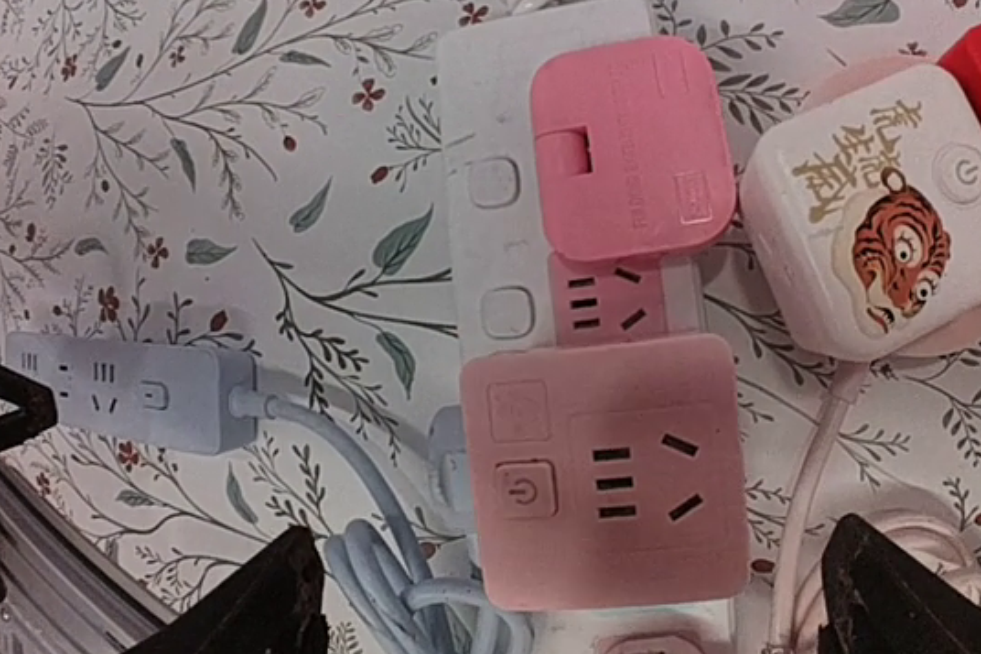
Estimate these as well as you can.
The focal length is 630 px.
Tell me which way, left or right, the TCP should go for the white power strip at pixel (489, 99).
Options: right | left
left
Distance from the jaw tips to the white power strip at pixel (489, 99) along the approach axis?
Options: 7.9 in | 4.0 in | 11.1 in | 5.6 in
5.6 in
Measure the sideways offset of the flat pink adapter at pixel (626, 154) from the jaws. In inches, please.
0.7 in to the right.
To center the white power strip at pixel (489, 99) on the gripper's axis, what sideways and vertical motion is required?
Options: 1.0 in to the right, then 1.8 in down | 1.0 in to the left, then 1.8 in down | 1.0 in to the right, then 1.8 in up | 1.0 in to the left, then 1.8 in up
1.0 in to the left, then 1.8 in up
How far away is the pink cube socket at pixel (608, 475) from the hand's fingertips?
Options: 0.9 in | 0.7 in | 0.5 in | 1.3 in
1.3 in
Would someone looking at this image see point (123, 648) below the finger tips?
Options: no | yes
yes
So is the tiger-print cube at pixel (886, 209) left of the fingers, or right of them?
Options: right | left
right
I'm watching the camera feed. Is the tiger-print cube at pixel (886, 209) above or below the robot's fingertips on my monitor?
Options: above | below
above
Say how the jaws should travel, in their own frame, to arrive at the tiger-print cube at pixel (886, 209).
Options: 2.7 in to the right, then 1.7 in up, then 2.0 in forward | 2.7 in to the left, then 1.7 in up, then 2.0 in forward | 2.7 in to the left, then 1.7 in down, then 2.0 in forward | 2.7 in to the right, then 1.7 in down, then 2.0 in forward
2.7 in to the right, then 1.7 in up, then 2.0 in forward
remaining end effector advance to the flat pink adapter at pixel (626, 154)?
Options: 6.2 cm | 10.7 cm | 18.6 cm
10.7 cm
